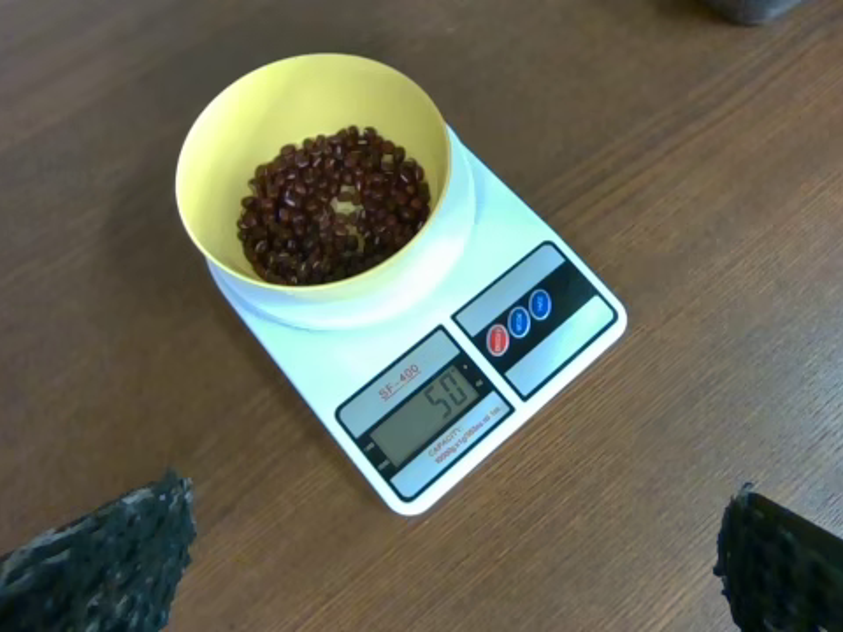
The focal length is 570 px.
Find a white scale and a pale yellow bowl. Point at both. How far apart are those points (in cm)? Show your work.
White scale: at (425, 380), depth ≈ 27.7 cm
Pale yellow bowl: at (309, 95), depth ≈ 28.0 cm
Difference across the image ≈ 15.1 cm
Depth difference = 28.0 - 27.7 = 0.3 cm
Straight-line distance = √(difference across the image² + depth difference²) = √(15.1² + 0.3²) = 15.1 cm
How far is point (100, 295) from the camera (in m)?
0.318
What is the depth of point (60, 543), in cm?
7.0
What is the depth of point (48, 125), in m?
0.362
